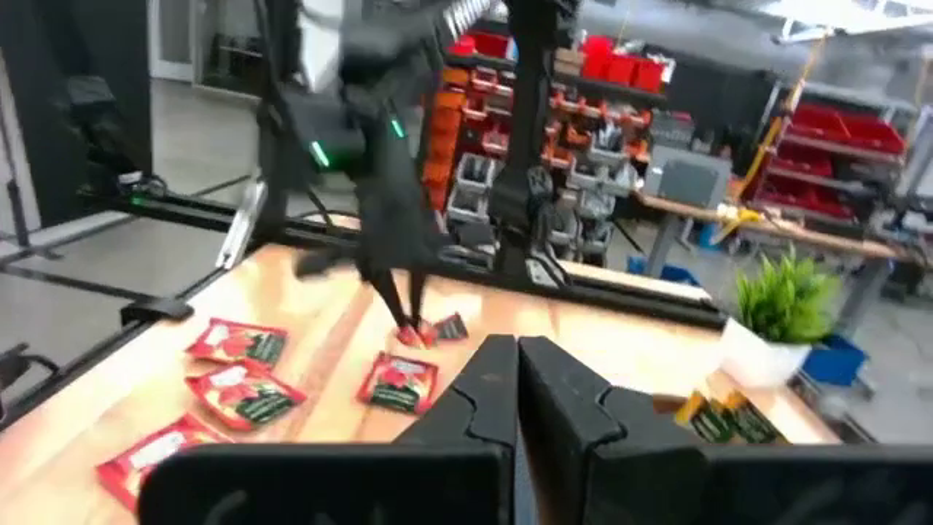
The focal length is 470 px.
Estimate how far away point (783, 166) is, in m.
3.728
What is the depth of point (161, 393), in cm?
37.4
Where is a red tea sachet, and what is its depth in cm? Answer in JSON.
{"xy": [397, 388], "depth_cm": 43.5}
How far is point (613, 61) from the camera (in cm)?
202.3
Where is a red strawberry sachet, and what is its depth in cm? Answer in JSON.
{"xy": [124, 471], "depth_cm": 30.4}
